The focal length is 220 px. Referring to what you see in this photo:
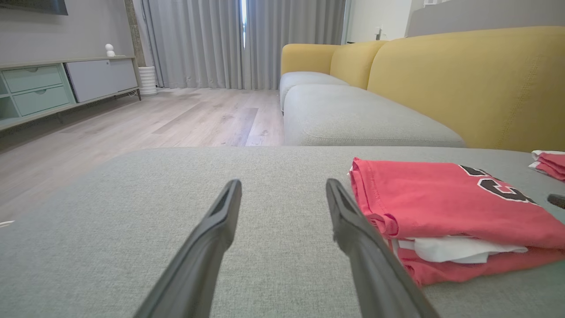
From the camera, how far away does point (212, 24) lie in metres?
3.146

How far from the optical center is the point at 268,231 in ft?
0.760

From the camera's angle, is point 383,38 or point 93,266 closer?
point 93,266

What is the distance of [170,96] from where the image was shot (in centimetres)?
284.8

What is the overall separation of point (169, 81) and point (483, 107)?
3.969 metres

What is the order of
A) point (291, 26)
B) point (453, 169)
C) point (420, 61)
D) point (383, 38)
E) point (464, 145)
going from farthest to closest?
point (291, 26) → point (383, 38) → point (420, 61) → point (464, 145) → point (453, 169)

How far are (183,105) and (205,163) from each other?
2.324m

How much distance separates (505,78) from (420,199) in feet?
2.239

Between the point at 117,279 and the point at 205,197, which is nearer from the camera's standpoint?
the point at 117,279

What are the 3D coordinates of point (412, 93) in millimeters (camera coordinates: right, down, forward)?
(628, -363, 1029)

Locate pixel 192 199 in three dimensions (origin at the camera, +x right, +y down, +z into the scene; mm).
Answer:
(-117, 40, 278)

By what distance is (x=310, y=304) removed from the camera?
17.1 centimetres

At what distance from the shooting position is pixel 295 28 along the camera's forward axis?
10.382ft

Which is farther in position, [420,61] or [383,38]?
[383,38]

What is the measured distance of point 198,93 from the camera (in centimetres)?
302.9

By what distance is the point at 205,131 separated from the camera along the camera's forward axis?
1635 millimetres

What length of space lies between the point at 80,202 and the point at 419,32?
194.4 cm

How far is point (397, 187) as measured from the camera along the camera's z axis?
0.251 meters

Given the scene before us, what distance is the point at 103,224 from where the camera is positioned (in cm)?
24.1

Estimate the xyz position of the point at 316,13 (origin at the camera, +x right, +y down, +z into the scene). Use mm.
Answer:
(498, -2252, 3085)

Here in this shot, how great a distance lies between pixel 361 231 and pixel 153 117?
7.529 feet

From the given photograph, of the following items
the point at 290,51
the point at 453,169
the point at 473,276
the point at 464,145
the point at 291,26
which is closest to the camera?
the point at 473,276

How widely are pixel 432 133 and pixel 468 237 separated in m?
0.597
